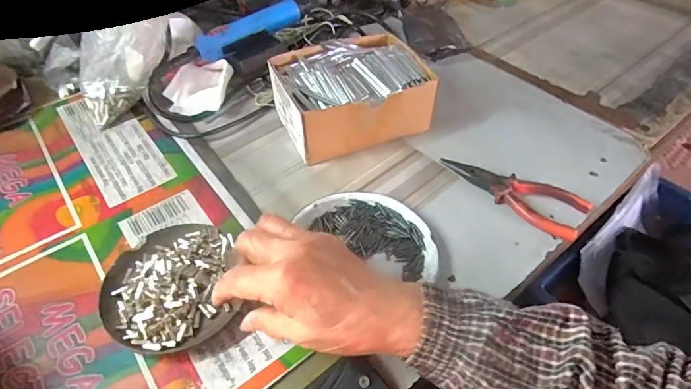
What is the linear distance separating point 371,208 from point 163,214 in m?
0.202

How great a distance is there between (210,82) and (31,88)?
227 mm

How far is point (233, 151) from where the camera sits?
47.3 centimetres

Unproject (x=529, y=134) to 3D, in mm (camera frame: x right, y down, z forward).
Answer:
(217, -71, 491)

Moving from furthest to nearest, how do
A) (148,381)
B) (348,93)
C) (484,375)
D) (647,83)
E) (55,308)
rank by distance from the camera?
(647,83) > (348,93) > (55,308) > (148,381) > (484,375)

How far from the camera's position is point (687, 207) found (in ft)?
1.823

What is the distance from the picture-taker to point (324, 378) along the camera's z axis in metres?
0.296

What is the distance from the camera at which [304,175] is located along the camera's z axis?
0.449m

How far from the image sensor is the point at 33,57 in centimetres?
55.6

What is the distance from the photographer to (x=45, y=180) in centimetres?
43.7

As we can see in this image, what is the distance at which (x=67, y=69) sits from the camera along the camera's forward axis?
0.531 m

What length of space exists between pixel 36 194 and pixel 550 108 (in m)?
0.590

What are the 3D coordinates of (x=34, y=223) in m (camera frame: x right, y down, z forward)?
(-0.297, 0.028, 0.397)

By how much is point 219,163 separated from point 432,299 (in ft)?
0.953

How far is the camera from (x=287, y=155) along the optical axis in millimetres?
470

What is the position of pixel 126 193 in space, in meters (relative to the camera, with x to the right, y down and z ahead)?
(-0.224, -0.001, 0.424)

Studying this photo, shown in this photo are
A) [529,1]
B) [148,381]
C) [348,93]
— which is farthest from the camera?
[529,1]

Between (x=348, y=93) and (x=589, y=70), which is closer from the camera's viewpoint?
(x=348, y=93)

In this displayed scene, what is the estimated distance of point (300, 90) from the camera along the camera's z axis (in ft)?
1.469

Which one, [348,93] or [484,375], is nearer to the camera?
[484,375]

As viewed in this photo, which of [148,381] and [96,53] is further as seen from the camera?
[96,53]

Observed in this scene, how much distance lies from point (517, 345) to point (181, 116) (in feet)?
1.446

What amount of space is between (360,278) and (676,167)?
0.745 metres
